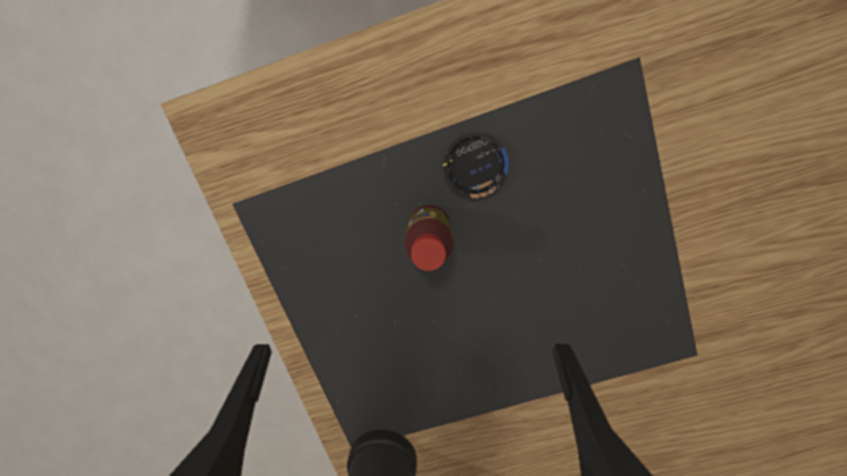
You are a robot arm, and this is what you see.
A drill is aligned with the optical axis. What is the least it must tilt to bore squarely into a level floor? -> about 17 deg
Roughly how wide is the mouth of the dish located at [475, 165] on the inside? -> about 0.060 meters
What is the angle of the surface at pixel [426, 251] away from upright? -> about 90 deg
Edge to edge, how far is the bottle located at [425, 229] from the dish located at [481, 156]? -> about 0.025 meters
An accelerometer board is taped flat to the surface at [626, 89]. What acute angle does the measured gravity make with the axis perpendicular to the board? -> about 0 deg
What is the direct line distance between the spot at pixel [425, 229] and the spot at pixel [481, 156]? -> about 0.110 meters
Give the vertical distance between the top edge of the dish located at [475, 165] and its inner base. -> about 0.009 meters
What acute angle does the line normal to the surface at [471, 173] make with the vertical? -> about 0 deg
